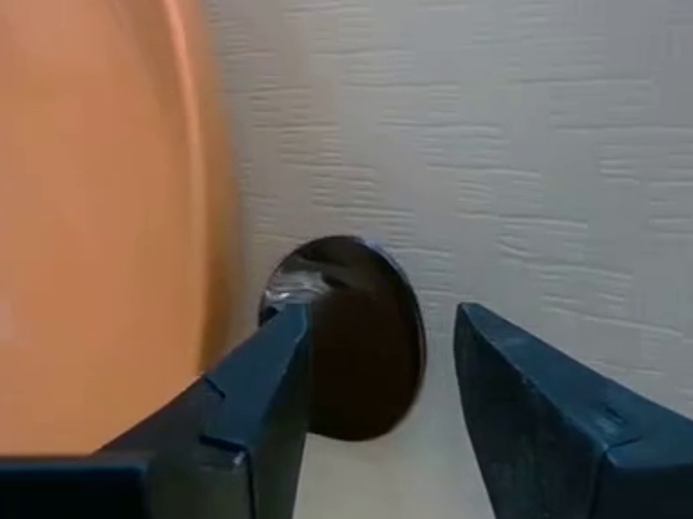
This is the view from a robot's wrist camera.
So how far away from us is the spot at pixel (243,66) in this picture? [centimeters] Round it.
The spot at pixel (243,66) is at a depth of 14 centimeters.
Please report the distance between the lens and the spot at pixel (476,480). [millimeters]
The spot at pixel (476,480) has a depth from the camera of 121 millimeters.
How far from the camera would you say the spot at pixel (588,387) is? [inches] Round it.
The distance between the lens and the spot at pixel (588,387) is 3 inches.
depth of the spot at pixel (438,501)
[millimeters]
The camera is separated from the spot at pixel (438,501) by 125 millimeters.
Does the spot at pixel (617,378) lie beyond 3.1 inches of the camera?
yes
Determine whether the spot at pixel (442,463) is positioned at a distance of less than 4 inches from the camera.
no
